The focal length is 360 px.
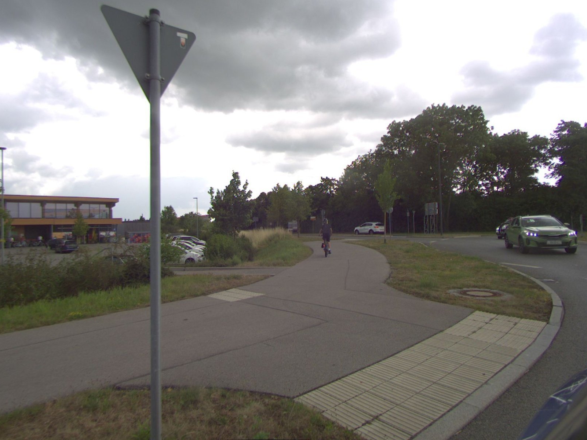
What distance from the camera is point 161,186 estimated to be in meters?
2.16

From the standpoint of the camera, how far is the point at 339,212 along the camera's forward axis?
64887mm

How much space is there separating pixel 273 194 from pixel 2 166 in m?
28.5

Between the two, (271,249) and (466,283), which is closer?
(466,283)

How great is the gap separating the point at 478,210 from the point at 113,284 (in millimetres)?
47805

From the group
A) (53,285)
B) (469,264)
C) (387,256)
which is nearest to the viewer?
(53,285)

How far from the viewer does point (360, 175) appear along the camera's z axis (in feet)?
217

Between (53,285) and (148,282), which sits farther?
(148,282)

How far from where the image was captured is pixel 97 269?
8.94 meters

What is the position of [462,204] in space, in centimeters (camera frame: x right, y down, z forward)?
(2029, -187, 4537)

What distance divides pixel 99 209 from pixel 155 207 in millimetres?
74137

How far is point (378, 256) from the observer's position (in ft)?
47.7

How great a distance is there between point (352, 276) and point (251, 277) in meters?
2.67

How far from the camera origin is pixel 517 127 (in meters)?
50.4

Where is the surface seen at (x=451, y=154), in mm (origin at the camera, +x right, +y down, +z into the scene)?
(22013, -8844, 52439)

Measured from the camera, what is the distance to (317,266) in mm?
11835

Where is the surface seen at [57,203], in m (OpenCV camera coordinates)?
(-41.99, -2.84, 62.07)

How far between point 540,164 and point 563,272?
51.6m

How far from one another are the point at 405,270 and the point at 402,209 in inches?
1803

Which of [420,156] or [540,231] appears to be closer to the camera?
[540,231]

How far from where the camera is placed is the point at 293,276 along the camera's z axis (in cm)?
970

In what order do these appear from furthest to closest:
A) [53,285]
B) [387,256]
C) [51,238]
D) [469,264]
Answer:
1. [51,238]
2. [387,256]
3. [469,264]
4. [53,285]

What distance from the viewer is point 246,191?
78.3ft
